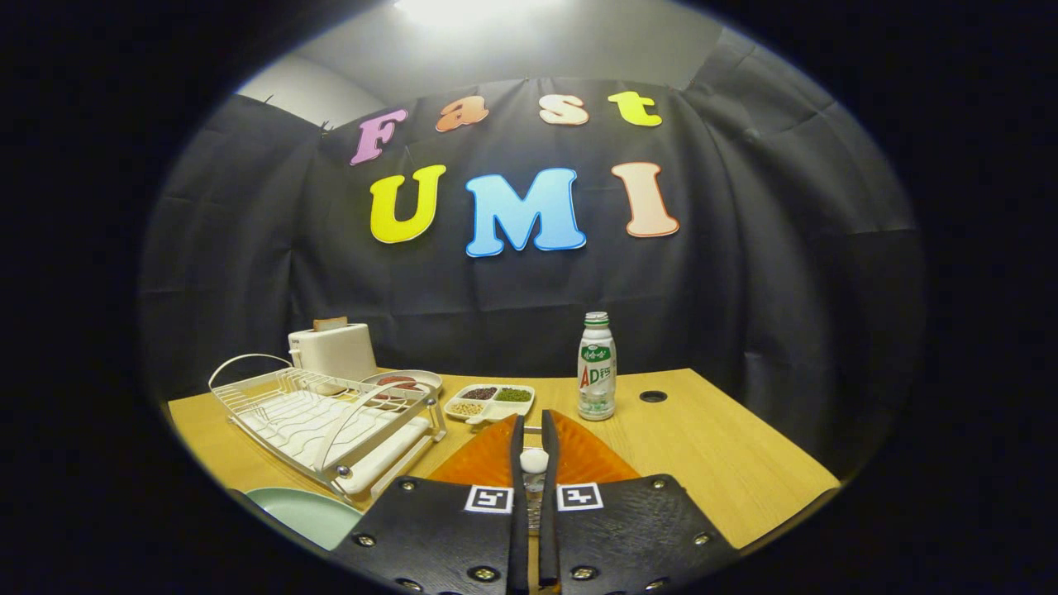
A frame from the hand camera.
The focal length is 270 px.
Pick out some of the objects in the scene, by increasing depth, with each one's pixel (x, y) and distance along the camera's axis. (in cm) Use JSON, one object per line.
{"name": "white bottle", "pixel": [597, 354], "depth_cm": 38.6}
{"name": "white divided food tray", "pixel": [493, 410], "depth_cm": 42.9}
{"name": "blue letter M", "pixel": [548, 198], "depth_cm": 73.2}
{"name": "yellow letter U", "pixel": [384, 226], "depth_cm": 76.8}

